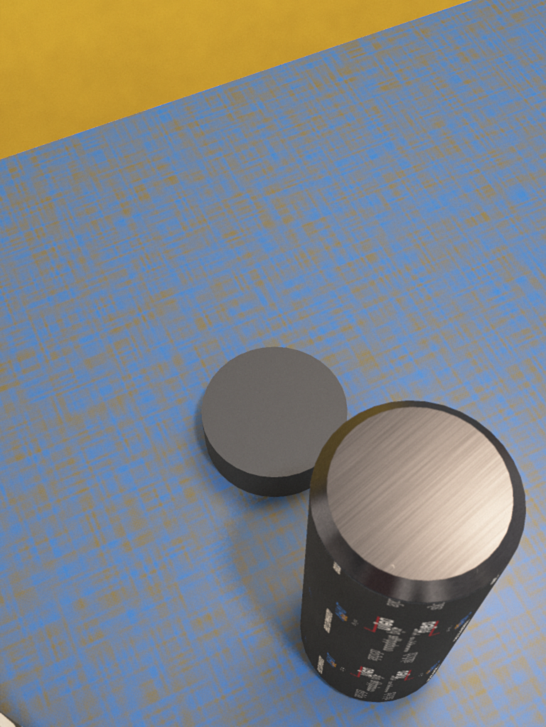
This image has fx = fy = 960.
Q1. Pick the farther one: the cap at 271,419 or the surface at 13,52. Answer in a sentence.
A1. The surface at 13,52 is the farther one.

Q2. Is the surface at 229,388 further away from the camera than the can at 403,544? (yes/no)
A2. yes

Q3. Which of the surface at 51,512 or the surface at 359,458 is the shorter distance from the camera? Tell me briefly.
A3. The surface at 359,458, by the look of it.

Q4. I want to know how far the cap at 271,419 is from the can at 403,544. Tell me briefly.
A4. About 14.8 cm apart.

Q5. what depth is the surface at 252,608 at
Answer in a sentence.
A5. It's 35.3 cm away.

